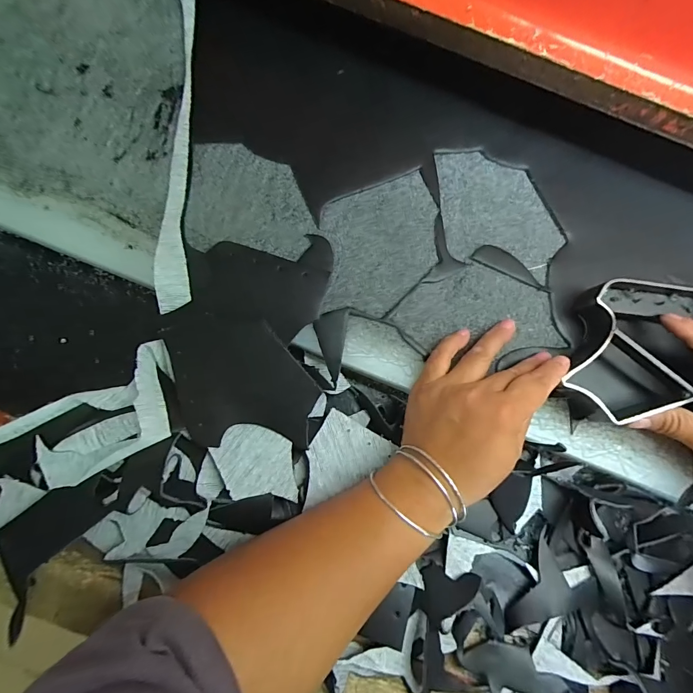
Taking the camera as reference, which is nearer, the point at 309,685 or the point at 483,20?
the point at 309,685

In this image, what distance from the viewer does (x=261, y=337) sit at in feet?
0.999

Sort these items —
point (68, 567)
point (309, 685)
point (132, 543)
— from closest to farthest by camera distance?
point (309, 685) → point (68, 567) → point (132, 543)

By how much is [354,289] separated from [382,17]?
0.214m

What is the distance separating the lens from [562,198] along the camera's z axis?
1.107 feet

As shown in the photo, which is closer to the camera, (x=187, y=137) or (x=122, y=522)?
(x=122, y=522)

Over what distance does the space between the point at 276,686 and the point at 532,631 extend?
21.6 centimetres

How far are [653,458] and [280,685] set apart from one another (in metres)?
0.323

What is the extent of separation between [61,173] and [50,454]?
0.230 metres

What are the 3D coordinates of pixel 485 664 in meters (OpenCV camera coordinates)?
(0.107, 0.243, 0.287)

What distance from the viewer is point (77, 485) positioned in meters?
0.276

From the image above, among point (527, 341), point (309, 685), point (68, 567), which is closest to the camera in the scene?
point (309, 685)

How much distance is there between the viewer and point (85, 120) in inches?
12.73

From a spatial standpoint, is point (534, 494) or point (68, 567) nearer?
point (68, 567)

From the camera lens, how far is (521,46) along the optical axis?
282mm

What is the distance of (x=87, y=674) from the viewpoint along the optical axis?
0.167 metres

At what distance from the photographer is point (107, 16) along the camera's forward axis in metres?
0.332

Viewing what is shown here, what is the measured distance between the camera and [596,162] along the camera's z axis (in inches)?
13.40

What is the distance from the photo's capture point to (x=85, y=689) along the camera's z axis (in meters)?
0.163

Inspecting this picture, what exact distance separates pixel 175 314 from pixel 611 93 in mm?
381

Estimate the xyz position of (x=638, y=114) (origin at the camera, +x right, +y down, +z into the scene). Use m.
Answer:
(0.228, -0.181, 0.294)

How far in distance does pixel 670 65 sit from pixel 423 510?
0.368 m

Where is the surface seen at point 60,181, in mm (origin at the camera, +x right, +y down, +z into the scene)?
(-239, -137, 313)
